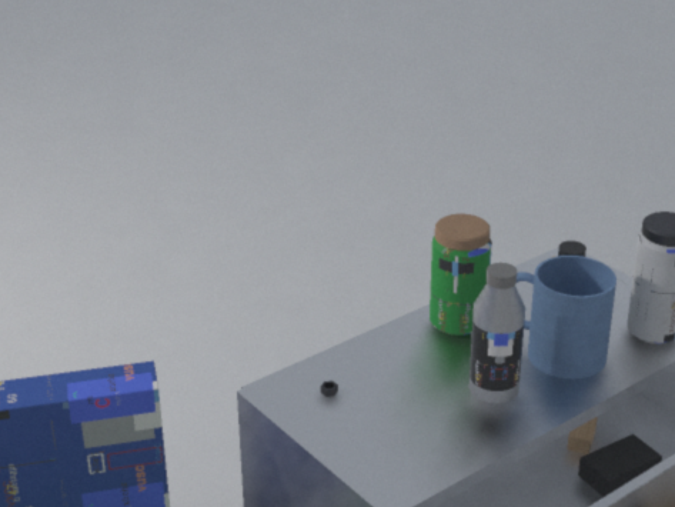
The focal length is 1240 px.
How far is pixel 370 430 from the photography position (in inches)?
48.66

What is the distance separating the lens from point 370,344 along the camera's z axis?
1366mm

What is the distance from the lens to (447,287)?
1348 mm

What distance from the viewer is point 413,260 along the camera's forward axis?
2.06 meters

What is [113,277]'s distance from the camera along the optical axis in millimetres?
2014

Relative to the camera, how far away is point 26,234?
213.9 centimetres

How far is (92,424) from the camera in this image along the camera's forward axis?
4.111ft

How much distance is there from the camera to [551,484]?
4.424 ft
